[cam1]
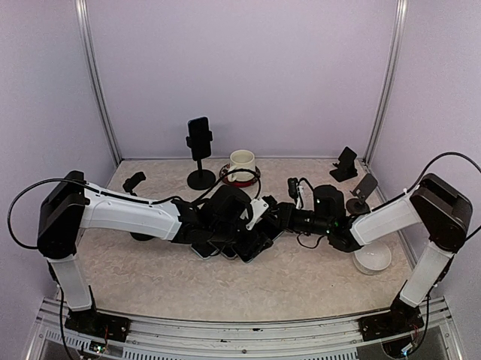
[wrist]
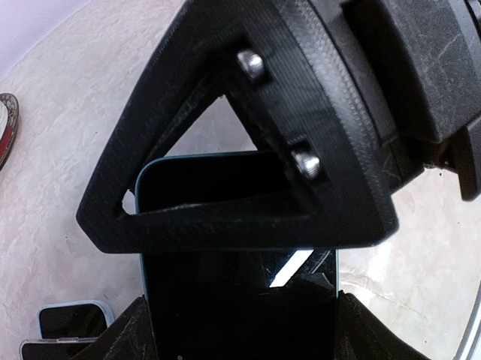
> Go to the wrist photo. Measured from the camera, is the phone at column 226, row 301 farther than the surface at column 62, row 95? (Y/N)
N
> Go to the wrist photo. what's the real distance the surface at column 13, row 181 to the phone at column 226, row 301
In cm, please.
Best guess: 28.3 centimeters.
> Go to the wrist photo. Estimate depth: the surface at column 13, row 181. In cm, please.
That's 21.9 centimeters.
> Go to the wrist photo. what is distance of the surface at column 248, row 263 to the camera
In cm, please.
Estimated at 9.0 centimeters.
